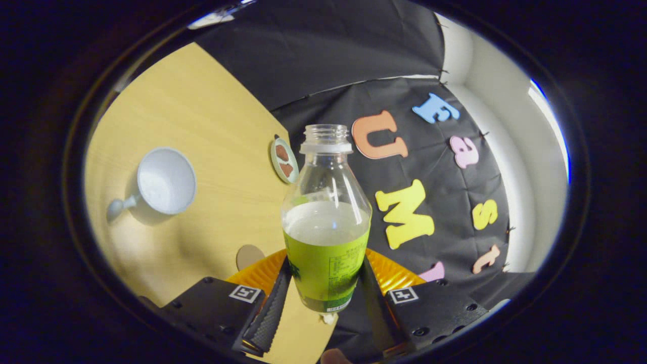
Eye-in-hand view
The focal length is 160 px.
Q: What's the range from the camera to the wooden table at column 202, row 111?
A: 238 millimetres.
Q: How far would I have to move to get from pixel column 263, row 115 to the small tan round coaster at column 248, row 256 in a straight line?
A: 606 millimetres.
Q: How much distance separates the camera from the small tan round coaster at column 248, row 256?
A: 261 millimetres.
